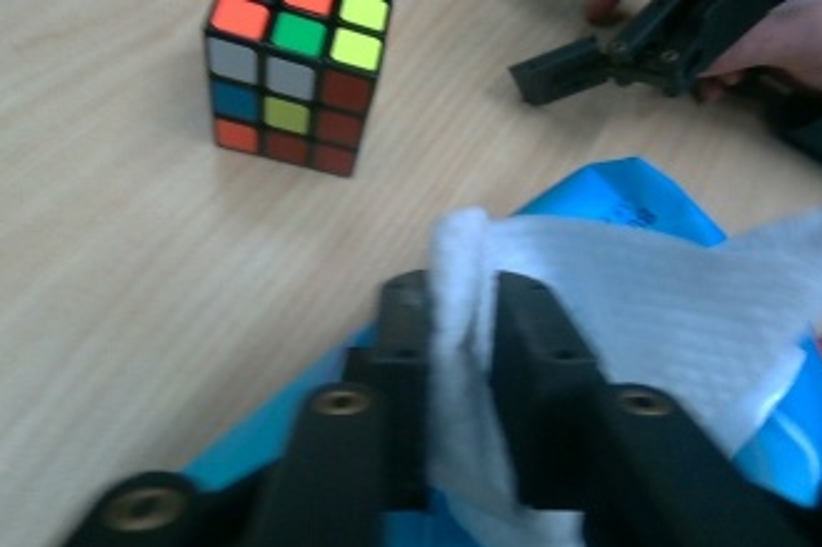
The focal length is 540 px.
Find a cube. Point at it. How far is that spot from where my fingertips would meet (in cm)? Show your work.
Where the fingertips would meet: pixel (456, 336), depth ≈ 11.4 cm
Cube: pixel (293, 51), depth ≈ 16.9 cm
Ahead = object depth − fingertip depth = 16.9 − 11.4 = 5.5 cm
Right of the fingertips ≈ -4.6 cm
Down from the fingertips ≈ -8.6 cm
Straight-line distance = √(ahead² + right² + down²) = √(5.5² + (-4.6)² + (-8.6)²) = 11.2 cm
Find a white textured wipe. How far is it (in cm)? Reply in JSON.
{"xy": [750, 305], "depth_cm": 11.6}
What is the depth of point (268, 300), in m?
0.196
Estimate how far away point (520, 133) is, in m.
0.256
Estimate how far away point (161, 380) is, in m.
0.177
